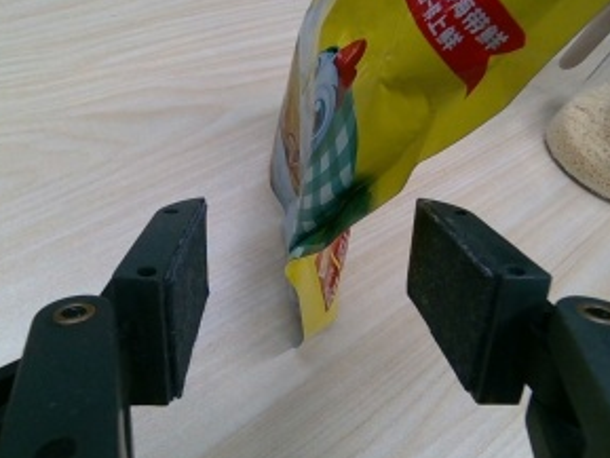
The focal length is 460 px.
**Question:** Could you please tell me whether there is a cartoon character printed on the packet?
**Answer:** Yes, there is a cartoon character printed on the packet.

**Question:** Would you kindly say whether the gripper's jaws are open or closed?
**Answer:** They are open.

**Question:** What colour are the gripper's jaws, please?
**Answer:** The gripper's jaws are black.

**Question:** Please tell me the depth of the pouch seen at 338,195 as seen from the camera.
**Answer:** 10.8 cm

